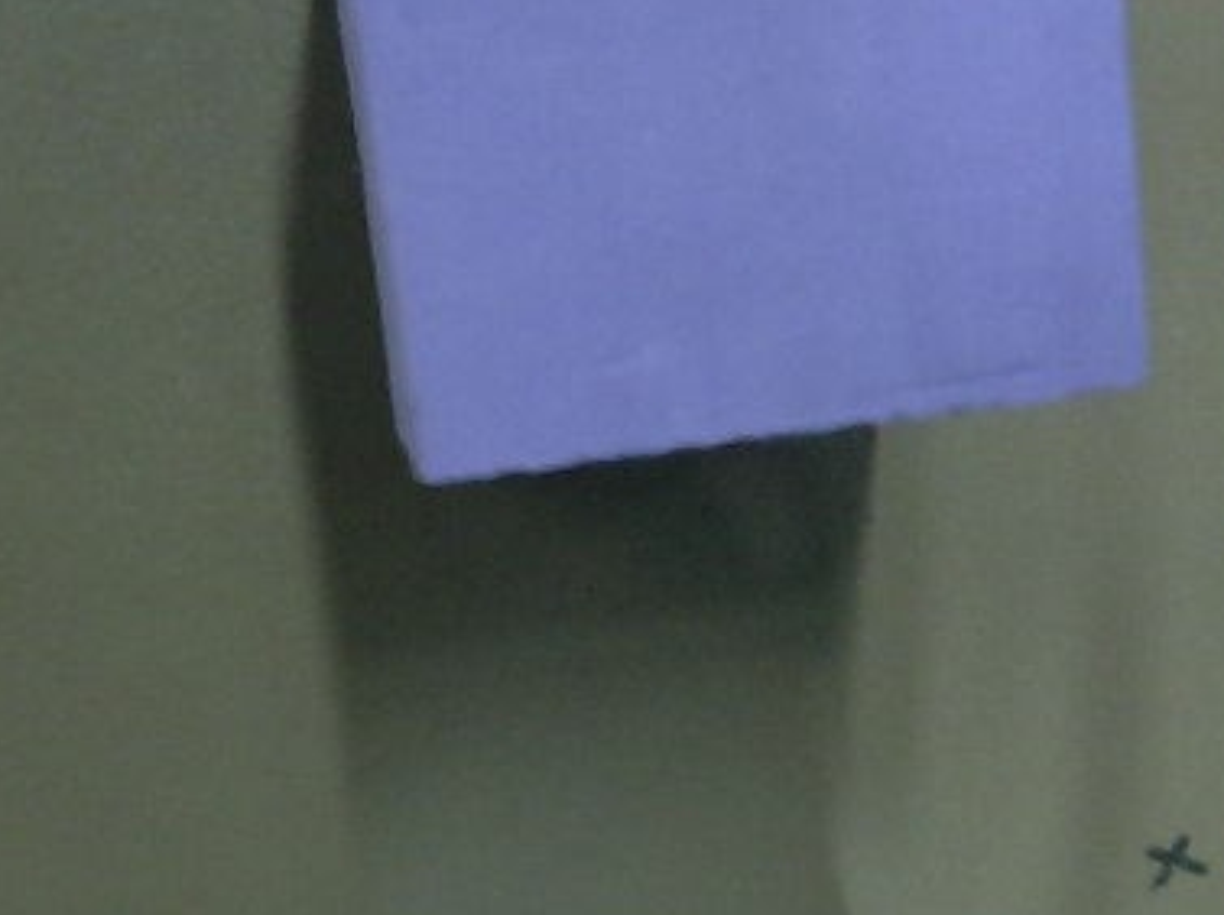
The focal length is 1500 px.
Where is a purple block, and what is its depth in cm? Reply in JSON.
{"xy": [735, 27], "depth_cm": 11.5}
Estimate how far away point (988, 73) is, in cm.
11.7
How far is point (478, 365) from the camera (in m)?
0.116
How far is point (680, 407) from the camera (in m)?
0.118
